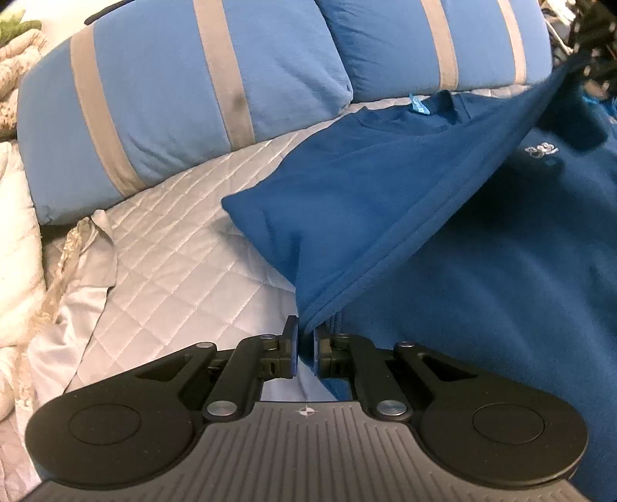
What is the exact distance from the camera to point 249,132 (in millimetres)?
407

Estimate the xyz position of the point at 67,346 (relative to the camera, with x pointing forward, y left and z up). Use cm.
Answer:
(21.0, 24.8, -9.2)

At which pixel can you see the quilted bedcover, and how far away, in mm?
(185, 263), 282 mm

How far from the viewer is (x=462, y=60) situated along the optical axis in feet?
1.239

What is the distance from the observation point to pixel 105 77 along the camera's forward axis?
0.919 ft

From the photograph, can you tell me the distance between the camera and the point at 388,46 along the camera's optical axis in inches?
14.45

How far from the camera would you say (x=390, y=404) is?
0.061 meters

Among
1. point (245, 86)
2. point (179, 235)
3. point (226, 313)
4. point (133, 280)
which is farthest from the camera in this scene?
point (245, 86)

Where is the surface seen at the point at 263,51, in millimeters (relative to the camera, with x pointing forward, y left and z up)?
(339, 61, 303)

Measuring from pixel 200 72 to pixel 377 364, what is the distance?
0.423 meters

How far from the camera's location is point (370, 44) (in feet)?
1.202

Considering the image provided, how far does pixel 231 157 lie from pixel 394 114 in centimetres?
25.4

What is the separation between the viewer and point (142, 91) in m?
0.312

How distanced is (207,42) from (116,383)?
1.427ft

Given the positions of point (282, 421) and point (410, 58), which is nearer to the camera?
point (282, 421)

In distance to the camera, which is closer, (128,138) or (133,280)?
(133,280)

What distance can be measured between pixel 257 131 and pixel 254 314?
1.012ft

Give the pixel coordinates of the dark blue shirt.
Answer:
[482, 278]

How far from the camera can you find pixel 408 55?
376mm
